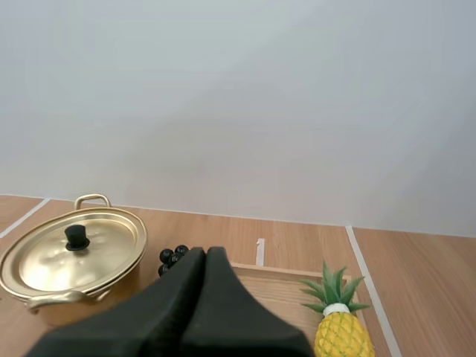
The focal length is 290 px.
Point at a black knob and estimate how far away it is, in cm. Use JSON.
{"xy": [78, 241], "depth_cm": 35.8}
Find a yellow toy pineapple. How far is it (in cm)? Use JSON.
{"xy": [341, 336], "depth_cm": 28.1}
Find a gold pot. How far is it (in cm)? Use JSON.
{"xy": [71, 268], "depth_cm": 33.7}
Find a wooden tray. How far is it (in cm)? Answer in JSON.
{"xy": [275, 286], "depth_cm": 40.5}
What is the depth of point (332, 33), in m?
0.397
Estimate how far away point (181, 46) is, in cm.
42.6
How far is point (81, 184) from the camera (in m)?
0.572
